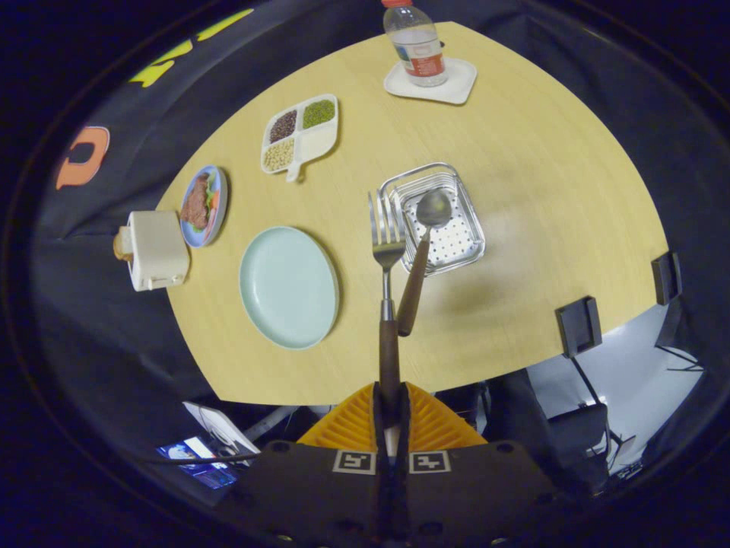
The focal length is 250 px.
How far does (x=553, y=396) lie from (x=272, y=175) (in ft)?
4.966

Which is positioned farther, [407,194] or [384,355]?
[407,194]

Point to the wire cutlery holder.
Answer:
(468,221)

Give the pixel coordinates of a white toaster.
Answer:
(154, 250)

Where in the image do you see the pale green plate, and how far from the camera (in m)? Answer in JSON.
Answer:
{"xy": [287, 288], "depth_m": 0.387}

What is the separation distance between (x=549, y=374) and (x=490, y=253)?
1083 millimetres

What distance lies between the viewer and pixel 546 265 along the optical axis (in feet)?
0.788

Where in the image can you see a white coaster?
[456, 85]

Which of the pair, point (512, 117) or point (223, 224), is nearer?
point (512, 117)

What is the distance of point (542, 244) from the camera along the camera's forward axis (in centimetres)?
24.0

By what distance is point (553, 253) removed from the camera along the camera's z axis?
0.235m

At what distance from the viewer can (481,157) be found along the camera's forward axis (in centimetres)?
25.9

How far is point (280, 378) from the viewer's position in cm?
43.1

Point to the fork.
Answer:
(388, 242)

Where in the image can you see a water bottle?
(415,42)

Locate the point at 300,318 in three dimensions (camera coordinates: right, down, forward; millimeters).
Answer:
(-106, 81, 383)

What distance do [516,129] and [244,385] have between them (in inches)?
31.22

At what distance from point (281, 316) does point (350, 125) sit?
0.380 metres

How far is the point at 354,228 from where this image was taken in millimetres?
338

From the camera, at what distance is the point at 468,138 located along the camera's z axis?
0.262 meters

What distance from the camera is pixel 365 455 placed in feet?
0.198

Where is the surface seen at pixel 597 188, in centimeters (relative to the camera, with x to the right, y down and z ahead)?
(30.5, -13.9, 19.3)

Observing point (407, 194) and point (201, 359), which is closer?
point (407, 194)
